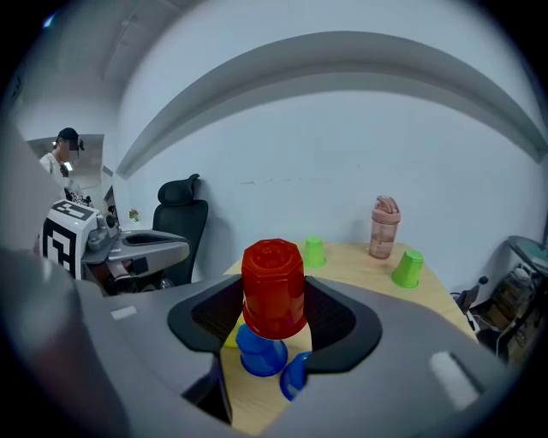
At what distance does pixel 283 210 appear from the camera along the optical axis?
1.783 feet

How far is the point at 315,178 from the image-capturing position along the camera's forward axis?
0.467 meters

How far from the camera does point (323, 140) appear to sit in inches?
16.61

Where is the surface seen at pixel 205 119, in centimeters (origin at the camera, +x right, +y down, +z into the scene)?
(-38.3, -53.1, 57.0)

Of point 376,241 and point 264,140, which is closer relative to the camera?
point 376,241

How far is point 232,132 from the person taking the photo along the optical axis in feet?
1.762

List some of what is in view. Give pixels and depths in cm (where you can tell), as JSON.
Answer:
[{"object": "red cup", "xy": [272, 288], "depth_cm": 8.9}, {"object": "upturned blue cup", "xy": [262, 351]}]

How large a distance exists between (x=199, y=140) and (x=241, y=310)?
2.697 feet

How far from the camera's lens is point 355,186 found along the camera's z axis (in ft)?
1.383

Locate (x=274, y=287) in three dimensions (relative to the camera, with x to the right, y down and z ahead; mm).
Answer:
(0, 54, 89)

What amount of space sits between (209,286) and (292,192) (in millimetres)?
471

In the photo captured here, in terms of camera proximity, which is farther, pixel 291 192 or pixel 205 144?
pixel 205 144

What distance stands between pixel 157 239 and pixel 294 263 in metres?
0.182

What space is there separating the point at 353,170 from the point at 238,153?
48.9 centimetres

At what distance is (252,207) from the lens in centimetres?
59.5

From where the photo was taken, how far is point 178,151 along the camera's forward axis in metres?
0.699

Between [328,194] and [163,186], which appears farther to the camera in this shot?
[163,186]

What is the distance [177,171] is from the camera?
2.426 ft
